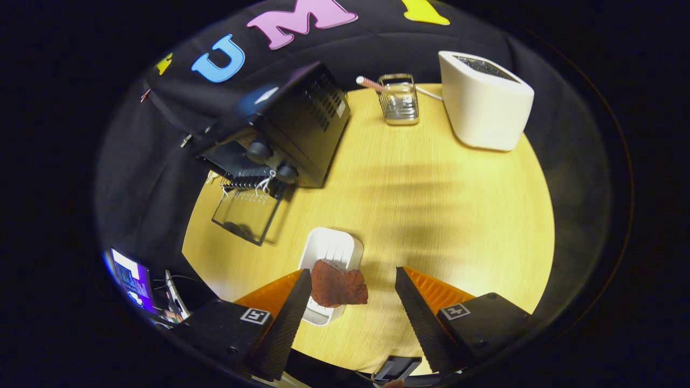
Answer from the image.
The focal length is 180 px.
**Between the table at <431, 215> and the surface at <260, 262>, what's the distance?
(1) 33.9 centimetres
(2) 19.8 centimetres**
(1) 33.9 centimetres

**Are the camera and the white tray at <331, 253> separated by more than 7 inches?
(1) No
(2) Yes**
(2) Yes

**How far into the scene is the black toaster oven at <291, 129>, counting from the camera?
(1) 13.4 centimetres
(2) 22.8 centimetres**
(2) 22.8 centimetres

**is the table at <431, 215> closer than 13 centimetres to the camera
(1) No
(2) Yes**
(1) No

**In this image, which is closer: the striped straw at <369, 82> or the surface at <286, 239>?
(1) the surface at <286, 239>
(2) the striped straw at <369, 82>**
(2) the striped straw at <369, 82>

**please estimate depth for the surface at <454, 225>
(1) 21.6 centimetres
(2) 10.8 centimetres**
(1) 21.6 centimetres

